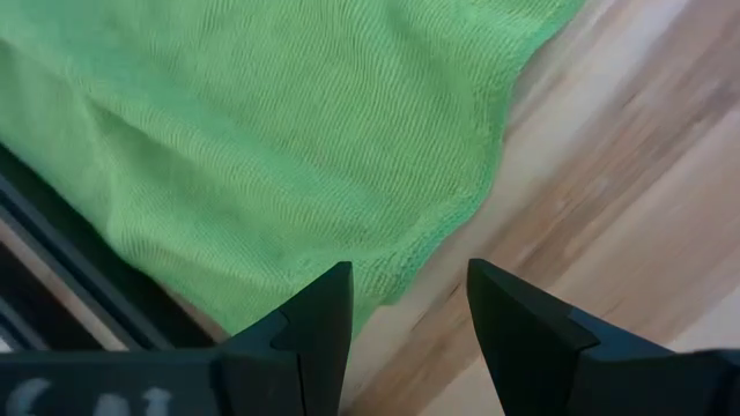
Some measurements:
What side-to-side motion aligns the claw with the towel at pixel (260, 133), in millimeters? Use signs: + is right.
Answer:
-59
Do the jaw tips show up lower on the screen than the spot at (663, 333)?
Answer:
no
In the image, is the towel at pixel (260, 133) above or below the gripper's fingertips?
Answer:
above
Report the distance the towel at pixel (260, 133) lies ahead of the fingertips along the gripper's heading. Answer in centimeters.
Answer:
6.6
